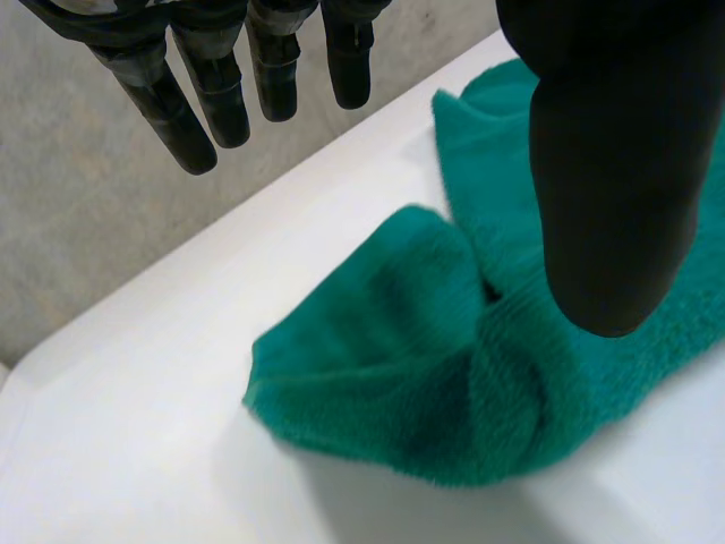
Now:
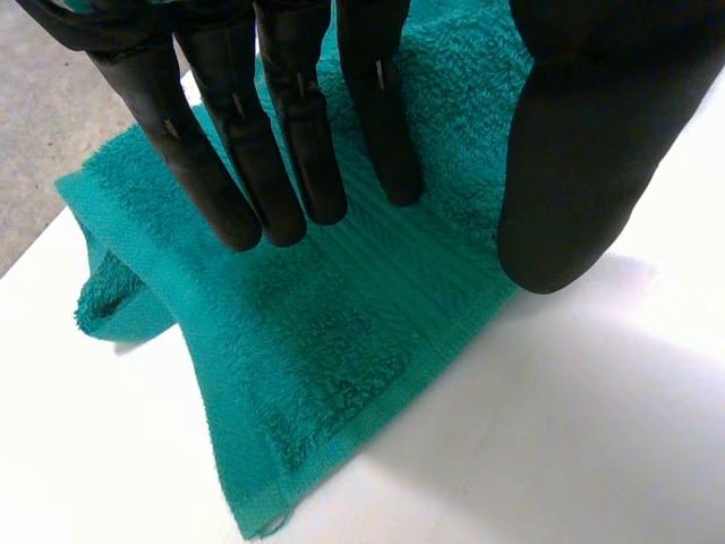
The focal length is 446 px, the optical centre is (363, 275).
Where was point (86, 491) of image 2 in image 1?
[199, 418]
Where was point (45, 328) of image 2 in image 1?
[197, 296]
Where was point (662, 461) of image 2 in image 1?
[557, 528]
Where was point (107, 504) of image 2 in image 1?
[210, 432]
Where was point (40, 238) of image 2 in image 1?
[208, 227]
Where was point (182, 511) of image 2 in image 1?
[257, 454]
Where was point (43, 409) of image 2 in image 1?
[183, 354]
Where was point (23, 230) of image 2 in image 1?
[199, 218]
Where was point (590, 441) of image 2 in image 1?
[521, 500]
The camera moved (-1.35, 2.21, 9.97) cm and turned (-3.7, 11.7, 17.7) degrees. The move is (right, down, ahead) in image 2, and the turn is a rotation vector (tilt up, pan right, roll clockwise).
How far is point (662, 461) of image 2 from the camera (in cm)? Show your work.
Match in image 1: (557, 528)
Lens distortion: small
Without the rotation = (557, 528) rotated by (3.7, -11.7, -17.7) degrees = (509, 425)
Shift in x = 509 − 662 = -153 px
Pixels from centre = 509 − 363 = 146 px
Depth = (focal length × move right − pixels from centre × move ahead) / shift = (446 × (-1.35) − 146 × 9.97) / (-153) = (-602.1 − 1455.62) / (-153) = -2057.72 / (-153) = 13.4 cm
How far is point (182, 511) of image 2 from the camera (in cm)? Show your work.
Match in image 1: (257, 454)
Lens distortion: small
Without the rotation = (257, 454) rotated by (3.7, -11.7, -17.7) degrees = (219, 469)
Shift in y = 469 − 511 = -42 px
Pixels from centre = 469 − 275 = 194 px
Depth = (focal length × move down − pixels from centre × move ahead) / shift = (446 × 2.21 − 194 × 9.97) / (-42) = (985.66 − 1934.18) / (-42) = -948.52 / (-42) = 22.6 cm
